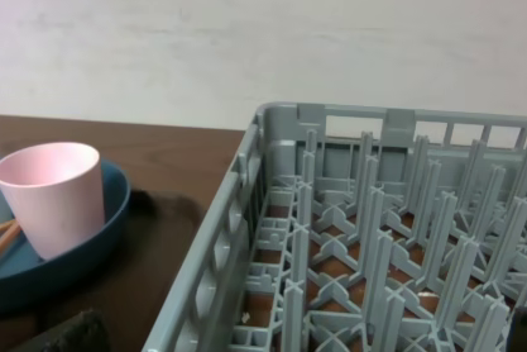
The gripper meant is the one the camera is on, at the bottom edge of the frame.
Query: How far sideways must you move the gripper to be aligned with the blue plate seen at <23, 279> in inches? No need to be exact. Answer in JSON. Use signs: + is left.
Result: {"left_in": 7}
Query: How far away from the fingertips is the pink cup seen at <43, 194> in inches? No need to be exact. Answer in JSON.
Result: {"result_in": 11}
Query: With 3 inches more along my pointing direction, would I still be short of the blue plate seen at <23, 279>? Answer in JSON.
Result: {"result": true}
